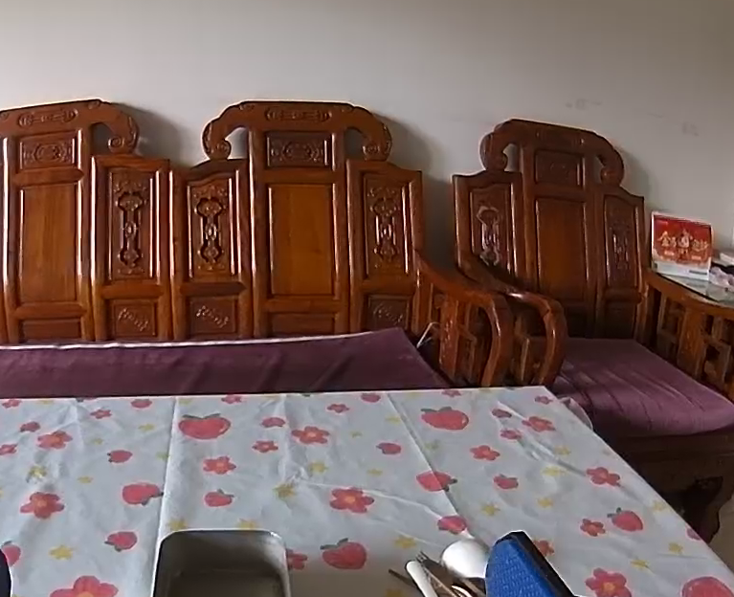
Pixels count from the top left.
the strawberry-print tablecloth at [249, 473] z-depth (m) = 0.739
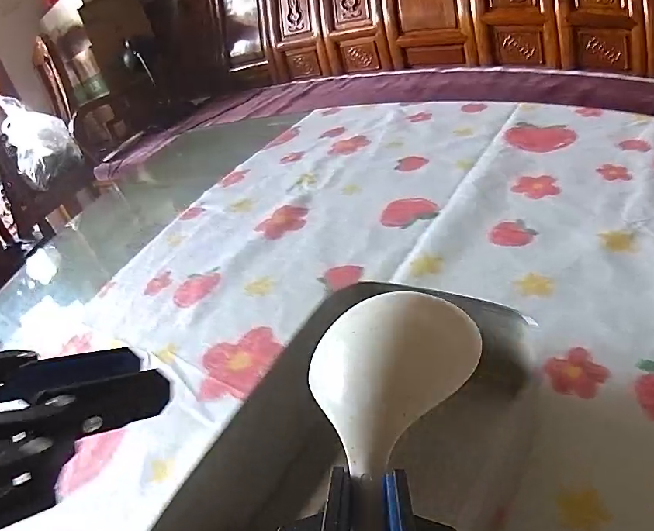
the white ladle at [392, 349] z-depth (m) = 0.132
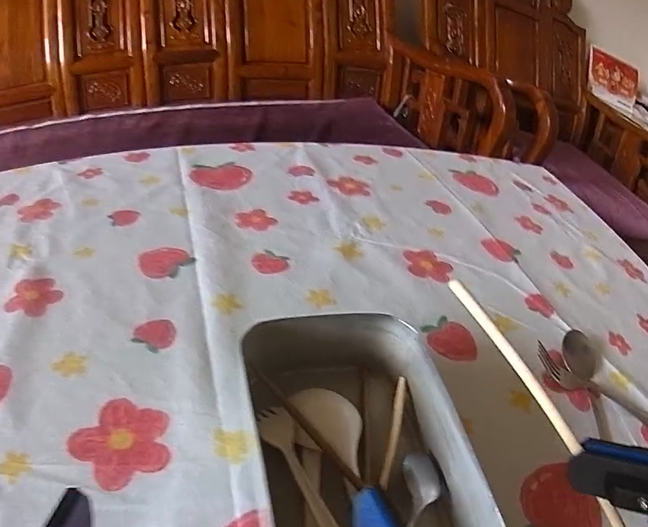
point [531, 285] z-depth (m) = 0.495
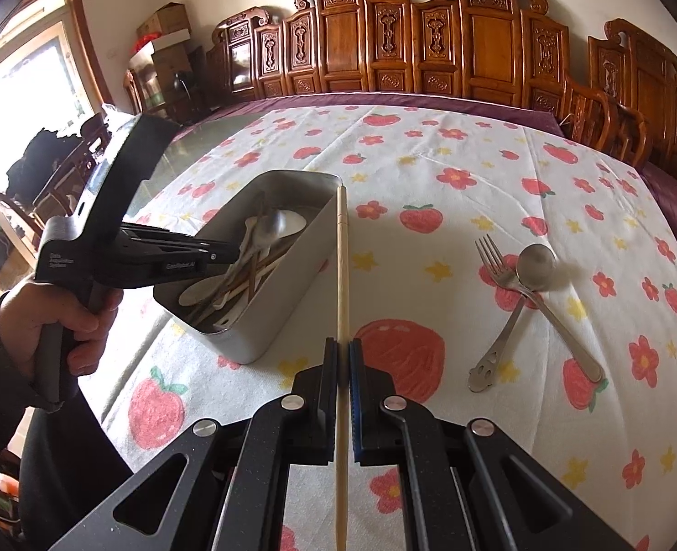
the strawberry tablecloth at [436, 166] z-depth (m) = 0.374
